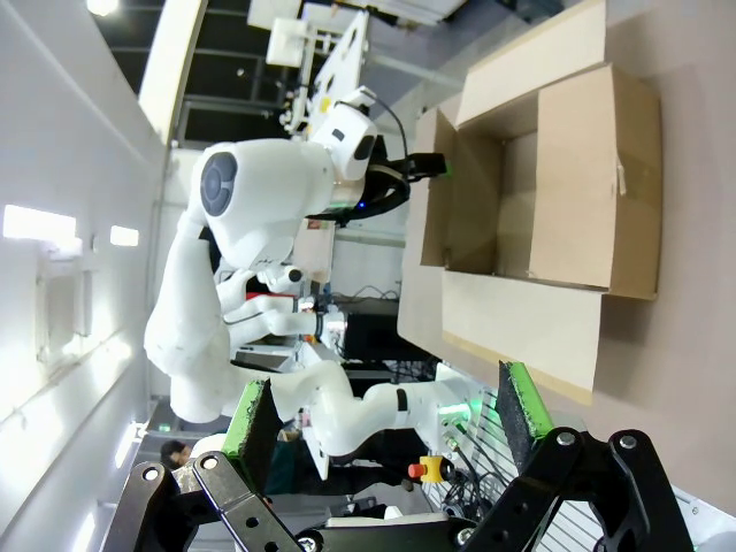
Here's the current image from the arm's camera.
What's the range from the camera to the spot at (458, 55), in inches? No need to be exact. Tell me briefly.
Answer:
Relative to the camera, the spot at (458, 55) sits at a depth of 96 in.
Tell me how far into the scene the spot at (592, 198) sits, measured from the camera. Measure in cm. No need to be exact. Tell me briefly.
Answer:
The distance from the camera to the spot at (592, 198) is 39 cm.
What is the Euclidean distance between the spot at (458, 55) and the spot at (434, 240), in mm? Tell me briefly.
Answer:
The spot at (434, 240) lies at a distance from the spot at (458, 55) of about 2338 mm.
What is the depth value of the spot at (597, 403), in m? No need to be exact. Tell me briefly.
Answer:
The spot at (597, 403) lies at roughly 0.47 m from the camera.
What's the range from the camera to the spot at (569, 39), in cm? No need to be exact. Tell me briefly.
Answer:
Relative to the camera, the spot at (569, 39) sits at a depth of 41 cm.
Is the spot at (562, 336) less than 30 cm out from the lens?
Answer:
no
